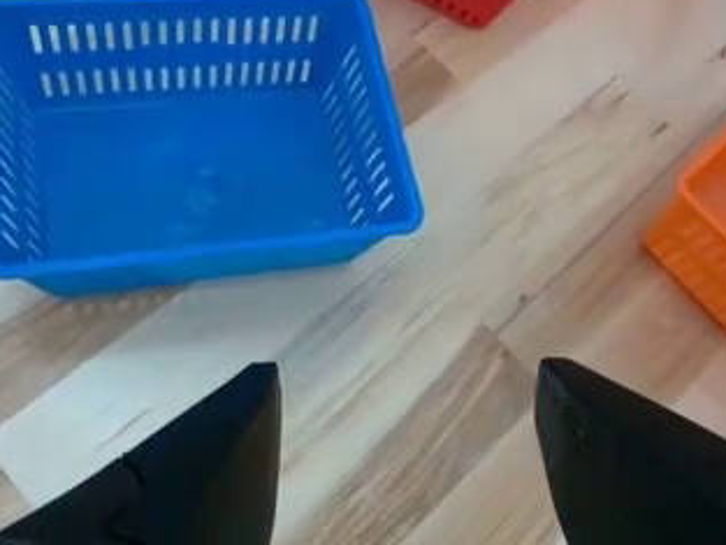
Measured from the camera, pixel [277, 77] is 13.7 in away.
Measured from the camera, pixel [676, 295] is 14.4 in away.
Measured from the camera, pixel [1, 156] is 10.5 in away.
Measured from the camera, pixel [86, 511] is 2.5 in away.
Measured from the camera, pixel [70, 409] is 11.2 in away.
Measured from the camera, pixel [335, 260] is 12.7 in away.
